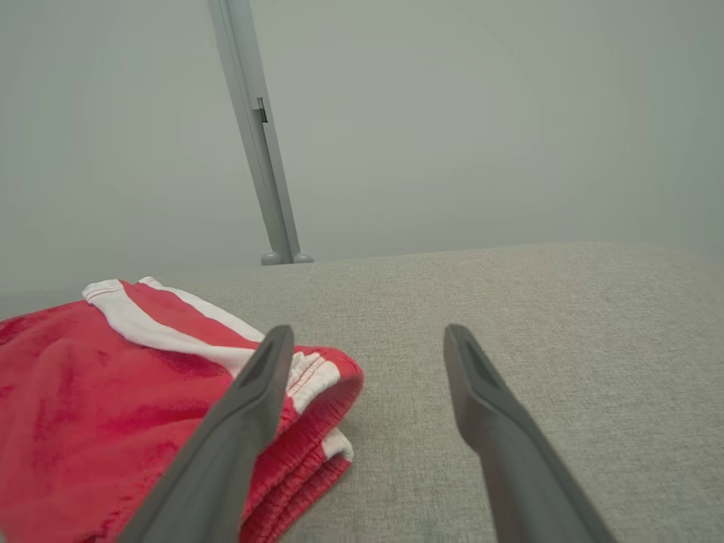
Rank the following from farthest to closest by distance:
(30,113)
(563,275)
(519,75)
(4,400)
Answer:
(30,113) → (519,75) → (563,275) → (4,400)

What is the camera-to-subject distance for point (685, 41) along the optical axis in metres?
0.53

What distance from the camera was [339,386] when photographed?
6.20 inches

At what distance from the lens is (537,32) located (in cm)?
53.4

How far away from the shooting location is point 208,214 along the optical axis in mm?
696

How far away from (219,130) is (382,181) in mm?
282

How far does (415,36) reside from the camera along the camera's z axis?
54.3 centimetres

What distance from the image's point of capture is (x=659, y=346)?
22.9cm

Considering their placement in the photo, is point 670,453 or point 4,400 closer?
point 670,453

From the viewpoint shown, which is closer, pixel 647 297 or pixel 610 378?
pixel 610 378

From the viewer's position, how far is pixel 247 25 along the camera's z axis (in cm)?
54.7

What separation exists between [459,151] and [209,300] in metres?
0.47

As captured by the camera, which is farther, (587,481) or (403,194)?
(403,194)

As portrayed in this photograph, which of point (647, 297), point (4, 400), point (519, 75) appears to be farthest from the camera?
point (519, 75)

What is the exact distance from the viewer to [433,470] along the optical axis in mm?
163

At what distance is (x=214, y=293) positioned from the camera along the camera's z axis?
341 millimetres

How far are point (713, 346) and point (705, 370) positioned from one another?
0.03 meters

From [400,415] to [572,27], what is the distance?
59.7 cm

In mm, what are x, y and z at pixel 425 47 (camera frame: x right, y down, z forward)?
(89, -317, 550)

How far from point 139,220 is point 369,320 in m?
0.62

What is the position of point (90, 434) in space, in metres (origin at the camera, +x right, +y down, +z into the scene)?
(-0.132, 0.079, 0.170)

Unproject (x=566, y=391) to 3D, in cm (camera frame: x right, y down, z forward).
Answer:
(11.3, 6.6, 20.0)

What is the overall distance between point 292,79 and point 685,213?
0.69 metres
